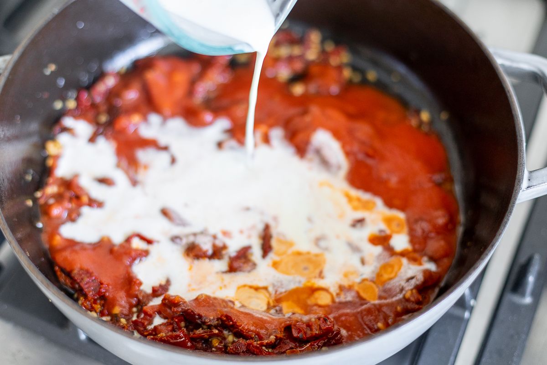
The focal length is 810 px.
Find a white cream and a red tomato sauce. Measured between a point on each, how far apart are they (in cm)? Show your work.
White cream: at (224, 205), depth: about 45.0 cm
Red tomato sauce: at (295, 109), depth: about 49.5 cm
Offset across the image: about 7.0 cm
Depth offset = 49.5 - 45.0 = 4.5 cm
Distance = sqrt(offset across the image^2 + depth offset^2) = sqrt(7.0^2 + 4.5^2) = 8.3 cm
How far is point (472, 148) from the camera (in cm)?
47.4
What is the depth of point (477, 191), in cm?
45.5
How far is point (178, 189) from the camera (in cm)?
45.5
